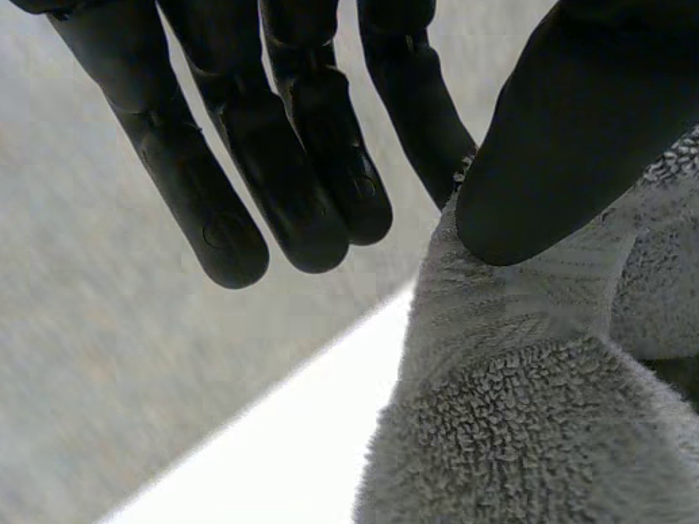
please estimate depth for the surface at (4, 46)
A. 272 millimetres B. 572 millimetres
B. 572 millimetres
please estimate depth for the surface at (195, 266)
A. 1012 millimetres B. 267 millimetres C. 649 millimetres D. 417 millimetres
C. 649 millimetres
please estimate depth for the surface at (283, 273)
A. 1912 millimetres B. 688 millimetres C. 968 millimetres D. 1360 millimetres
B. 688 millimetres
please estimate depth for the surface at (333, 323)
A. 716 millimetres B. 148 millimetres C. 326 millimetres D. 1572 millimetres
A. 716 millimetres
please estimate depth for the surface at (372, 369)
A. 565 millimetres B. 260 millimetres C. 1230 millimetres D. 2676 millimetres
A. 565 millimetres
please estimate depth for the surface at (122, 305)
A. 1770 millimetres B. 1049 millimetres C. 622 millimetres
C. 622 millimetres
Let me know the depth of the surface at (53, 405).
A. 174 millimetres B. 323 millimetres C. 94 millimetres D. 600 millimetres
D. 600 millimetres
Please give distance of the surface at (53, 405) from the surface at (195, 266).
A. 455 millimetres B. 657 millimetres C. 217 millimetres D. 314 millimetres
C. 217 millimetres
